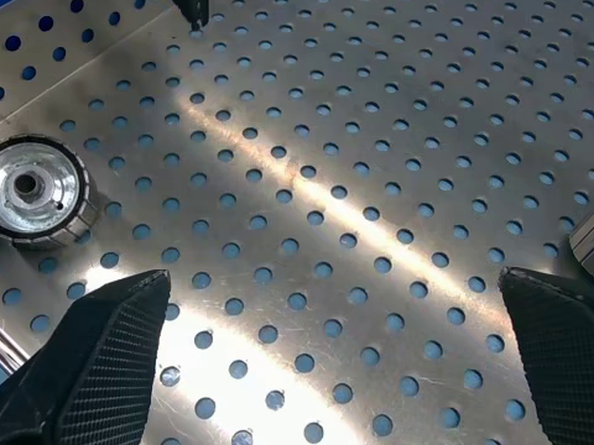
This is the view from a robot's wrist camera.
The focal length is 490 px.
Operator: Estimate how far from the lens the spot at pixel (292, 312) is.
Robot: approximately 17.9 cm
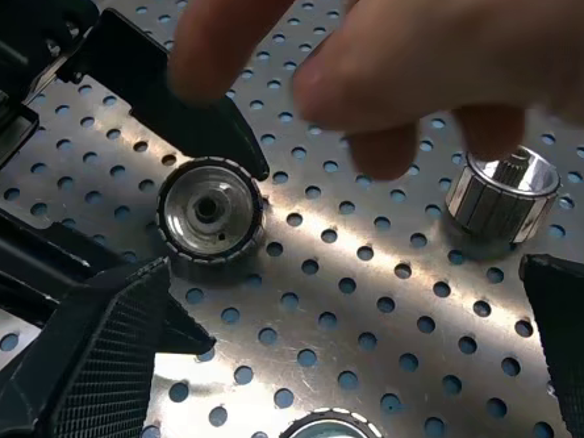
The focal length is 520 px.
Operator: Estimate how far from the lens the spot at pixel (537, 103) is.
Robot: approximately 7.5 cm
